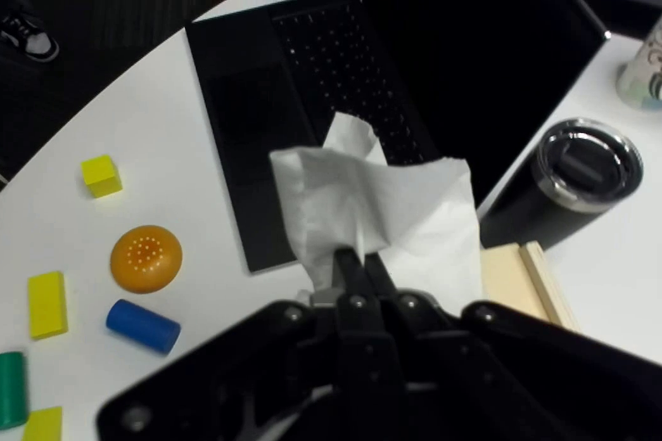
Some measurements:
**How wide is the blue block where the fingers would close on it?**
1 in.

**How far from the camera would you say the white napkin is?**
6 in.

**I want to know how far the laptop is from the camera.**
18 in.

